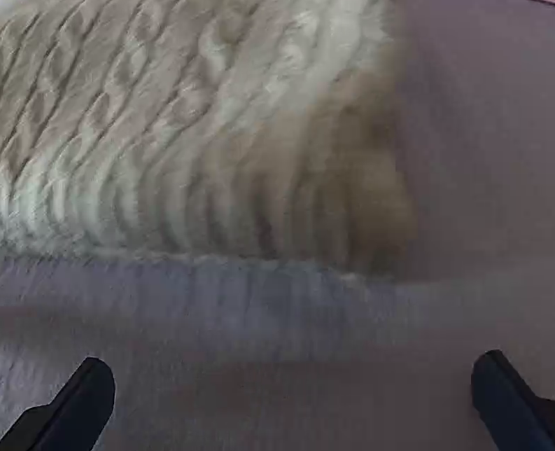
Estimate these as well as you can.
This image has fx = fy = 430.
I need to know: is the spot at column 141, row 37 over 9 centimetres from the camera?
Yes

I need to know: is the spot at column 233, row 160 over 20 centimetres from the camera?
No

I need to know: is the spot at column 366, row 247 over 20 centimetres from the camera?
No

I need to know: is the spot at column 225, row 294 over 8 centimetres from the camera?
Yes

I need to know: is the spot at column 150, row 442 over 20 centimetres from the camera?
No

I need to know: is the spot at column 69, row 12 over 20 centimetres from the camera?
No

